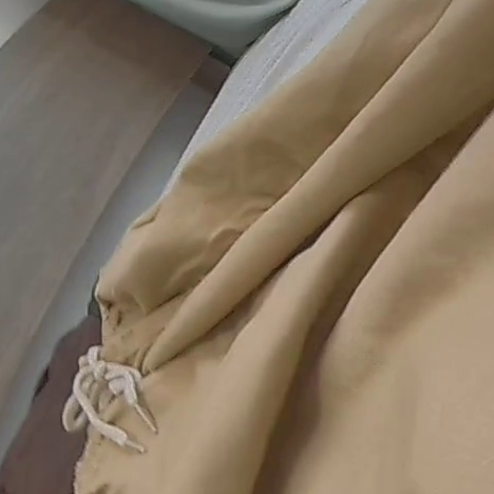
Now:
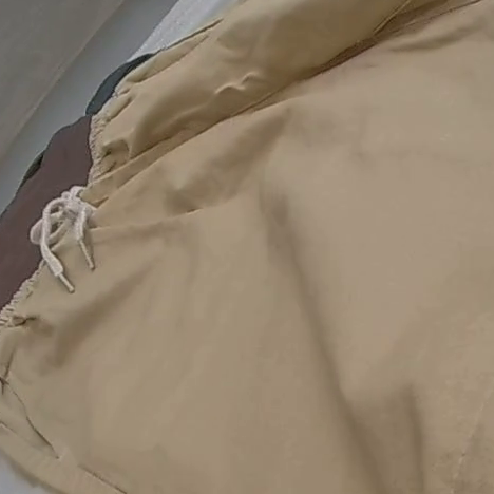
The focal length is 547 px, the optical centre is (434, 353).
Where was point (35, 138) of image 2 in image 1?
[51, 336]
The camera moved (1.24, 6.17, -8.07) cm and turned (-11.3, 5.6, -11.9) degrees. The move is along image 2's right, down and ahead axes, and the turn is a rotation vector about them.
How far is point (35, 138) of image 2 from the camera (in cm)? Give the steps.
In image 1: (51, 336)
Lens distortion: too large to triangulate
Depth by eye ~ 82.9 cm
